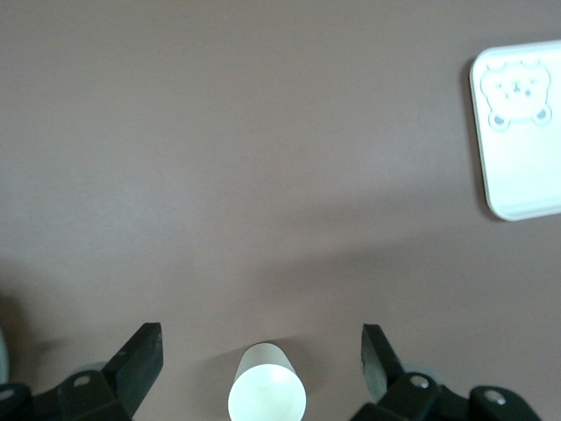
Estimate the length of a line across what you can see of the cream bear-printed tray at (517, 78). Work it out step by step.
Physical size ≈ 23.0 cm
Edges: (515, 46), (515, 219)
Size in the image = 219 − 46 = 173 px
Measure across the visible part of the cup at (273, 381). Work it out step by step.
Physical size ≈ 6.5 cm
Edges: (234, 381), (301, 381)
Size in the image = 301 − 234 = 67 px
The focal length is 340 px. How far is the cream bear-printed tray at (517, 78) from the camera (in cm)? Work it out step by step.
Distance = focal length × physical size ÷ size in the image = 340 × 23.0 ÷ 173 = 45.2 cm
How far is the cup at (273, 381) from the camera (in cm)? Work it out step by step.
Distance = focal length × physical size ÷ size in the image = 340 × 6.5 ÷ 67 = 33.0 cm
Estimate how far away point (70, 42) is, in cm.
38.6
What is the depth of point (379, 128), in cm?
42.9
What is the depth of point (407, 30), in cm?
43.2
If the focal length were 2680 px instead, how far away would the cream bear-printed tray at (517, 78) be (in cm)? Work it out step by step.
Distance = focal length × physical size ÷ size in the image = 2680 × 23.0 ÷ 173 = 356.3 cm
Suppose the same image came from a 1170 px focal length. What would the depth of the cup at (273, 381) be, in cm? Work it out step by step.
Distance = focal length × physical size ÷ size in the image = 1170 × 6.5 ÷ 67 = 113.5 cm
